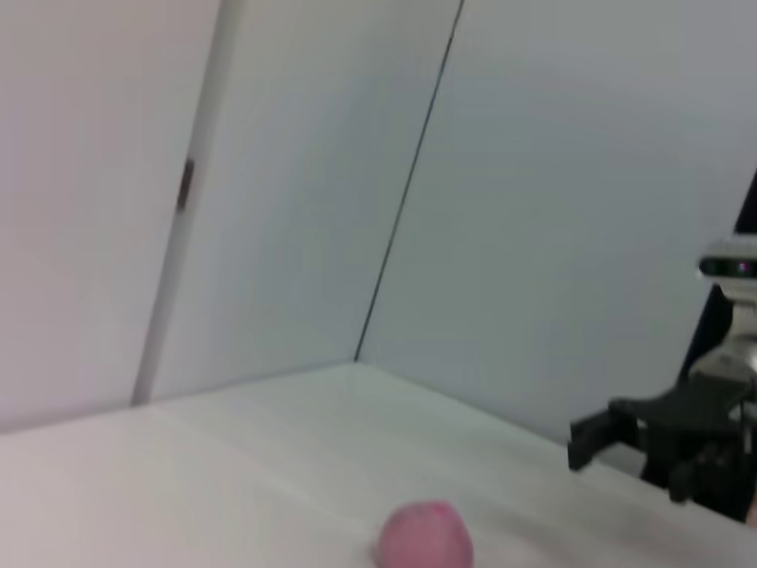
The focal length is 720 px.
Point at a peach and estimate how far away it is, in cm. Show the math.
Location: (426, 537)
Endpoints: (380, 534), (468, 534)
Size in the image = 468 - 380 = 88 px
True size ≈ 5.9 cm
Distance from the camera = focal length × true size / size in the image = 720 × 5.9 / 88 = 48.3 cm
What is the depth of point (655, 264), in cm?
82.8
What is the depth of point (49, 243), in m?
0.513
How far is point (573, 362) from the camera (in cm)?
87.0
